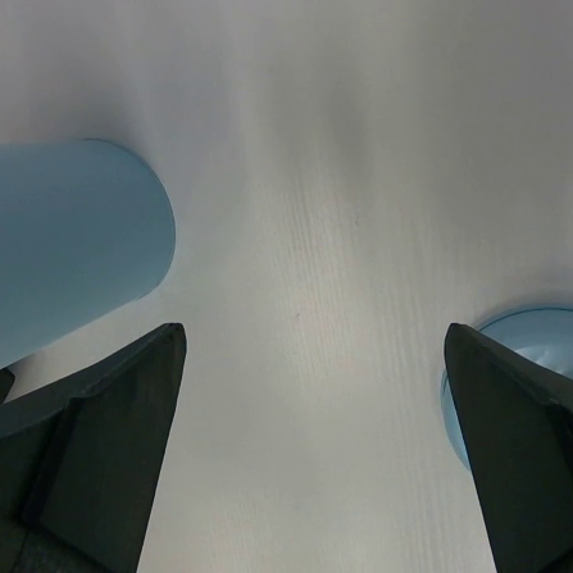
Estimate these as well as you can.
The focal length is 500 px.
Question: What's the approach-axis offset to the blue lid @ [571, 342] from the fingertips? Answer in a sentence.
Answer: The approach-axis offset between the TCP and the blue lid @ [571, 342] is 42 mm.

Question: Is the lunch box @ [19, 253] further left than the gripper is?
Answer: Yes.

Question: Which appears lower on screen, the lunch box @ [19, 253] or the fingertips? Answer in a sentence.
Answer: The fingertips are lower in the camera image.

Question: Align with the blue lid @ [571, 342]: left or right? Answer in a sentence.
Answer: Measured against the claw, the blue lid @ [571, 342] lies right.

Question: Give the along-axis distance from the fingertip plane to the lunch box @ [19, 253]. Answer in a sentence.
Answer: The fingertips would come level with the lunch box @ [19, 253] after a forward move of 55 mm.

